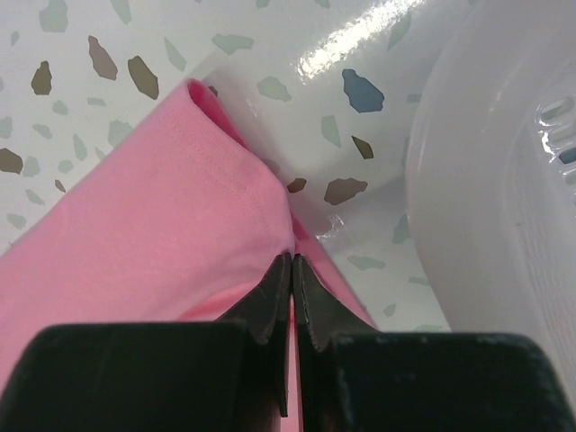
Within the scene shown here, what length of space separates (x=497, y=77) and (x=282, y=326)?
123 millimetres

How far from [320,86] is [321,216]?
0.060 meters

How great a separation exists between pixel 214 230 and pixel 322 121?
7.7 cm

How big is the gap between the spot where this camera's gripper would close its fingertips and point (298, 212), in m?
0.035

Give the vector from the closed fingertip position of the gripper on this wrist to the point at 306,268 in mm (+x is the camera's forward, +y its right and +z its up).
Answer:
(-23, 5, 1)

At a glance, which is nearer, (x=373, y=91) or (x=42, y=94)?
(x=373, y=91)

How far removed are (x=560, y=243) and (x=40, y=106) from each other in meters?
0.263

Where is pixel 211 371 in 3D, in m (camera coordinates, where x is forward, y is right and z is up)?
(0.031, -0.007, -0.013)

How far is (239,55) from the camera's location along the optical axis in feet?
0.503

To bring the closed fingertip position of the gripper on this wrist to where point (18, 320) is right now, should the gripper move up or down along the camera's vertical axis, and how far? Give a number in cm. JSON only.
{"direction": "down", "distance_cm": 5.5}

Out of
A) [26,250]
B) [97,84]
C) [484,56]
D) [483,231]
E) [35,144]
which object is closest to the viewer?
[484,56]

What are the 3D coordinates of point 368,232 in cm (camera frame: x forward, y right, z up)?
(17.2, 3.6, -0.5)

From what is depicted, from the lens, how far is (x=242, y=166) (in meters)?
0.166

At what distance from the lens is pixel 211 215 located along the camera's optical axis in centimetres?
18.0

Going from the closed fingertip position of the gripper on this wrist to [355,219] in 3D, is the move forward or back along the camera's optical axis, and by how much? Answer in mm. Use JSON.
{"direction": "forward", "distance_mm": 21}

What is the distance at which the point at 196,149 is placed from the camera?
0.552 feet

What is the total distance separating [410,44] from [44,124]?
19.2 cm

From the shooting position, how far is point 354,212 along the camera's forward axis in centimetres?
17.0

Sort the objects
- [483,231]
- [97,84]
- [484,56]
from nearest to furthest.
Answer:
[484,56]
[483,231]
[97,84]

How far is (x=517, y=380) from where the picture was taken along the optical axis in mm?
31

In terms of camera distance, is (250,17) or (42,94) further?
(42,94)

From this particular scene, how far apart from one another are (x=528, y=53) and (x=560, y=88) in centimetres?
1.7

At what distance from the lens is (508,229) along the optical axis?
0.497 feet

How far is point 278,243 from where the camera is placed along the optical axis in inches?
6.92

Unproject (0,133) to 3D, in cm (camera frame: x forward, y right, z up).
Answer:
(20.3, -17.1, 5.1)

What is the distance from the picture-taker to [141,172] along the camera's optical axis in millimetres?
184

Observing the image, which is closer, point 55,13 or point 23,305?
point 55,13
